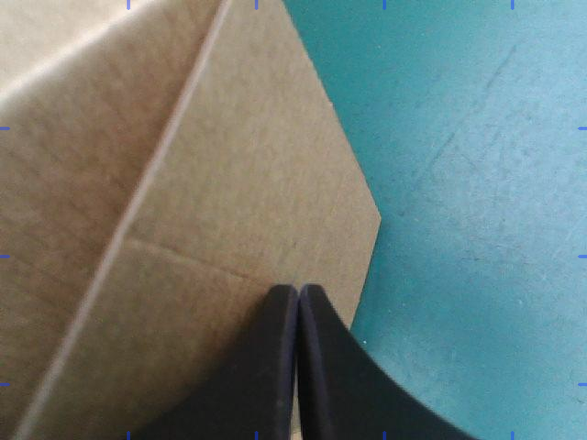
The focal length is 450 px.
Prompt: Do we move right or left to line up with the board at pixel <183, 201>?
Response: Confirmed: left.

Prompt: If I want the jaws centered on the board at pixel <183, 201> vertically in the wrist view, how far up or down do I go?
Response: Looks like 4.5 centimeters up.

